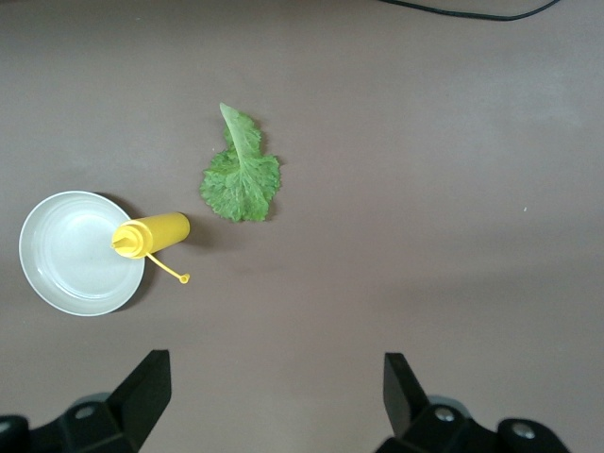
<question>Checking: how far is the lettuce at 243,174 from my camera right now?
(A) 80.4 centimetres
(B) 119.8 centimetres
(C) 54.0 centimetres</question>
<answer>(C)</answer>
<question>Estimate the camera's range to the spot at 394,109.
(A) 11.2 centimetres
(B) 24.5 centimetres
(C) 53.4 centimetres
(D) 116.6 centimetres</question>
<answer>(C)</answer>
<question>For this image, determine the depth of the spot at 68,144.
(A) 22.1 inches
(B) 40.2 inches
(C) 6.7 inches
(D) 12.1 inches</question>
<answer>(A)</answer>
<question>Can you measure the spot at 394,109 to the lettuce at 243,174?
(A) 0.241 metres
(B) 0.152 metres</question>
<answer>(A)</answer>
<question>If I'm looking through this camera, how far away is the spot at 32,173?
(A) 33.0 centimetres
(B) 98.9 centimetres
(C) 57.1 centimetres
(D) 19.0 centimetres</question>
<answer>(C)</answer>
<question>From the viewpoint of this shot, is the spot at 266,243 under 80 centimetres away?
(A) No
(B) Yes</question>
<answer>(B)</answer>
